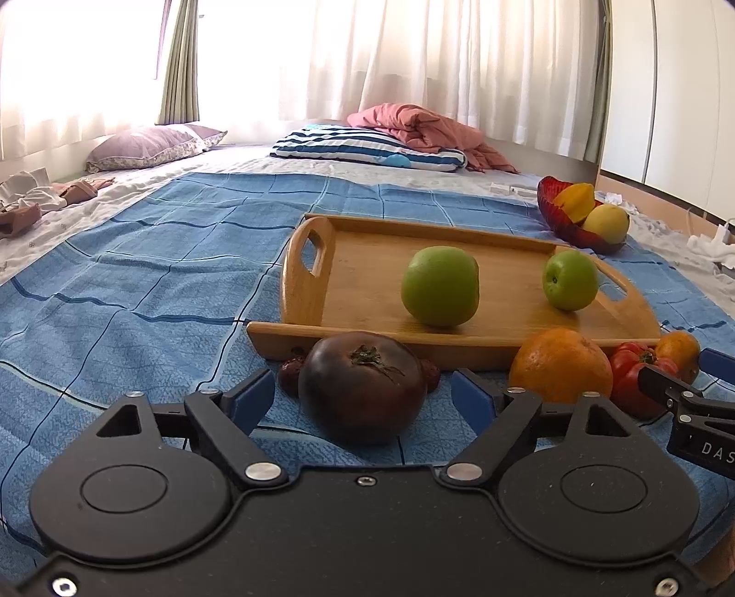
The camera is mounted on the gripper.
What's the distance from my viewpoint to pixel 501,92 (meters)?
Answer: about 1.49 meters
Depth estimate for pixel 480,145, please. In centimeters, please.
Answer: about 149 centimeters
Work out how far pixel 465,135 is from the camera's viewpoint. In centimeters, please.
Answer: about 130 centimeters
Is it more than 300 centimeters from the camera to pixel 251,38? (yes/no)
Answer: no
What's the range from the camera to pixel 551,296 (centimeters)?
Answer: about 29 centimeters
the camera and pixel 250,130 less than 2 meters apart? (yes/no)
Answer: yes
